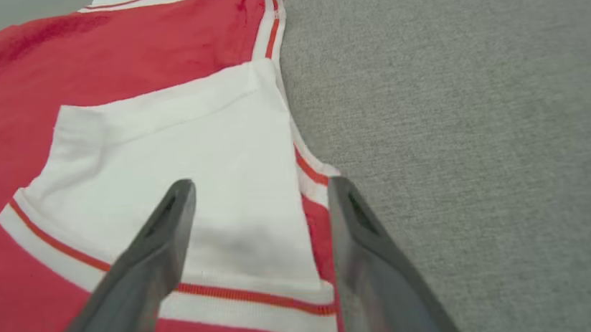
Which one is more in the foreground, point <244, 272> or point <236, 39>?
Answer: Point <244, 272> is closest.
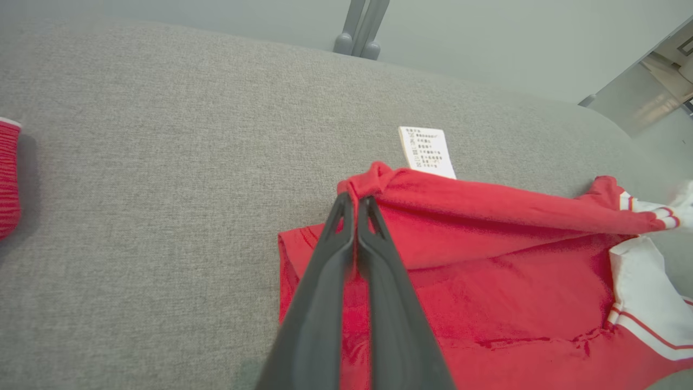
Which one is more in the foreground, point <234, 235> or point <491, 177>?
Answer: Point <234, 235> is closest.
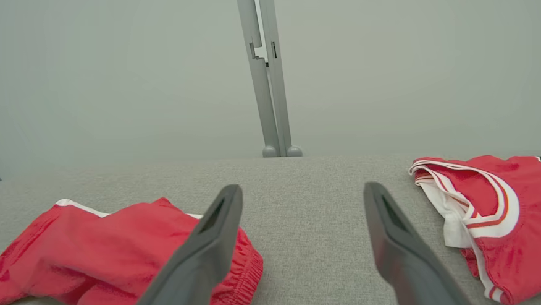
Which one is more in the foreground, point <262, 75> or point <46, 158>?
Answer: Point <262, 75> is closest.
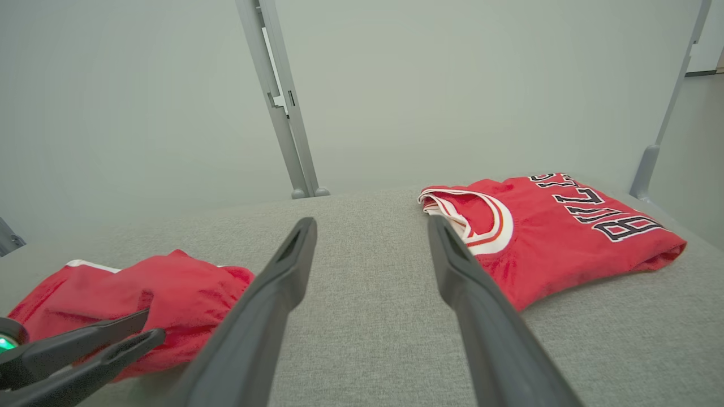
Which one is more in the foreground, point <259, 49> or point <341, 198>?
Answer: Point <341, 198> is closest.
